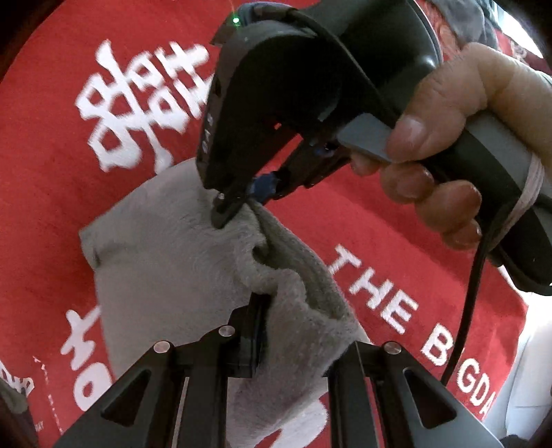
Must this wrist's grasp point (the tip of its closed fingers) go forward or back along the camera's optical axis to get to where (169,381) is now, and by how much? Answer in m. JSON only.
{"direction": "back", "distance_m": 0.078}

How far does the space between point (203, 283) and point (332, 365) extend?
0.121m

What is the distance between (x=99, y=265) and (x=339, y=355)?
0.287 metres

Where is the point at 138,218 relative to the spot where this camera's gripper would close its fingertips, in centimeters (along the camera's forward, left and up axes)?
(7.0, 15.4, 5.2)

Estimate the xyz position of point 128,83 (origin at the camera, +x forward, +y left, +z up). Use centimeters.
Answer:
(15.3, 17.3, 17.6)

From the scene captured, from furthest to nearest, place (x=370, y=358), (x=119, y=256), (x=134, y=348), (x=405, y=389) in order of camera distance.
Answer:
(x=119, y=256)
(x=134, y=348)
(x=370, y=358)
(x=405, y=389)

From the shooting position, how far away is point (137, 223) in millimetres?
200

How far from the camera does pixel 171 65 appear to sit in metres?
0.173

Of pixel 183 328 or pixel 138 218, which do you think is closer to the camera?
pixel 183 328

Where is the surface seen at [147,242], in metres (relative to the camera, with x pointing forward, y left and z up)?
(0.192, 0.135, -0.008)

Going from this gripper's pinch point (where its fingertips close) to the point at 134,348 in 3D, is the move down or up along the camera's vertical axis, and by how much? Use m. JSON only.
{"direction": "down", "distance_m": 0.074}

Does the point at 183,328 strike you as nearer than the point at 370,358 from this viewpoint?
No

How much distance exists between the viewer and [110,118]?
0.517ft

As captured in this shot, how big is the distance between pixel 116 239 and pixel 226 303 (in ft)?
0.552

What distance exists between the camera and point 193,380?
0.051 metres

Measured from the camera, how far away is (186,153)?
227 mm

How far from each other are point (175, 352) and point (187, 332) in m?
0.091

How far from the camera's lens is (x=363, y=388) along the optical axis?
0.047 m

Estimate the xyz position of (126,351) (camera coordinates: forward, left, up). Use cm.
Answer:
(14.4, 14.5, -11.4)

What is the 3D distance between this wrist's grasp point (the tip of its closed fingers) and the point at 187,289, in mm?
79

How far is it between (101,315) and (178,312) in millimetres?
125

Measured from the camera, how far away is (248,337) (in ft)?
0.242

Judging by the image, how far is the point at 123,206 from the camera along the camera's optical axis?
0.199 m

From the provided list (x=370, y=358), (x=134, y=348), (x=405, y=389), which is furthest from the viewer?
(x=134, y=348)

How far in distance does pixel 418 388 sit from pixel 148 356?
0.098 m

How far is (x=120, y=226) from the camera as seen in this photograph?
200 millimetres

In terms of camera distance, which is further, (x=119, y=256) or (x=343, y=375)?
(x=119, y=256)
